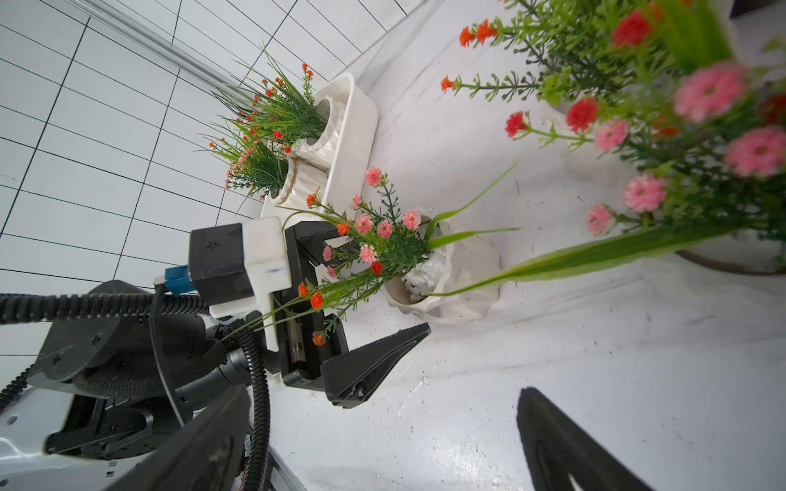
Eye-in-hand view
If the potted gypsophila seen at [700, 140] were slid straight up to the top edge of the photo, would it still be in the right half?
yes
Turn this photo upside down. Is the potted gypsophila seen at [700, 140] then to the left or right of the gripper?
left
